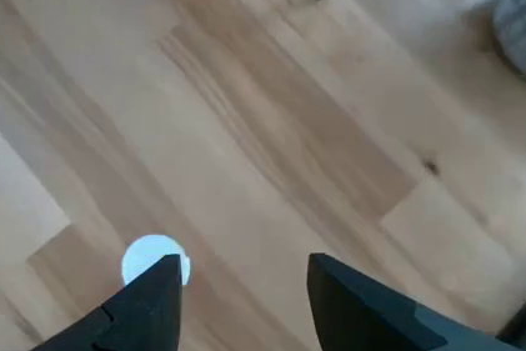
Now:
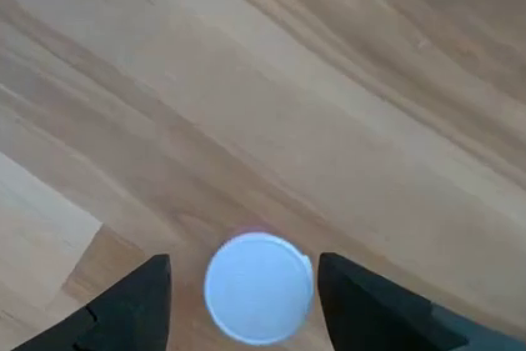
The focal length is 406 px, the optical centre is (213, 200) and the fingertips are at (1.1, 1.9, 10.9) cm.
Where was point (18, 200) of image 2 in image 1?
[17, 191]
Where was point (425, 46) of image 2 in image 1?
[312, 165]
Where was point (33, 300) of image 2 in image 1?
[1, 261]
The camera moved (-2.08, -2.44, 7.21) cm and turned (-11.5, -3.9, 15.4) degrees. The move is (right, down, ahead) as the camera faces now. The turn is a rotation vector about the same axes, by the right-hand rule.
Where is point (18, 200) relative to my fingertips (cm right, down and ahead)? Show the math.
Match in image 1: (17, 191)
Lens distortion: small
Corrected for the turn = (17, 191) rotated by (11.5, 3.9, -15.4) degrees = (41, 159)
Shift in y = 159 - 200 = -41 px
Pixels from centre = 159 - 200 = -41 px
Depth = (focal length * move down - pixels from centre * move ahead) / shift = (406 * (-2.44) - (-41) * 7.21) / (-41) = (-990.64 - (-295.61)) / (-41) = -695.03 / (-41) = 17.0 cm
Right of the camera = (x - centre x) * depth / focal length = (18 - 213) * 17.0 / 406 = -8.2 cm
Down from the camera = (y - centre y) * depth / focal length = (200 - 200) * 17.0 / 406 = 0.0 cm
From the fingertips = (right, down, depth) - fingertips = (-8.2, 0.0, 17.0) - (1.1, 1.9, 10.9) = (-9.3, -1.9, 6.1) cm
Between the fingers? no
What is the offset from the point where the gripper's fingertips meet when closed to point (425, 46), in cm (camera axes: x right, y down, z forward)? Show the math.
Match in image 1: (312, 165)
Lens distortion: small
Corrected for the turn = (312, 165) rotated by (11.5, 3.9, -15.4) degrees = (322, 49)
Shift in x = 322 - 425 = -103 px
Pixels from centre = 322 - 213 = 109 px
Depth = (focal length * move right - pixels from centre * move ahead) / shift = (406 * (-2.08) - 109 * 7.21) / (-103) = (-844.48 - 785.89) / (-103) = -1630.37 / (-103) = 15.8 cm
Right of the camera = (x - centre x) * depth / focal length = (425 - 213) * 15.8 / 406 = 8.3 cm
Down from the camera = (y - centre y) * depth / focal length = (46 - 200) * 15.8 / 406 = -6.0 cm
From the fingertips = (right, down, depth) - fingertips = (8.3, -6.0, 15.8) - (1.1, 1.9, 10.9) = (7.2, -7.9, 4.9) cm
Between the fingers? no
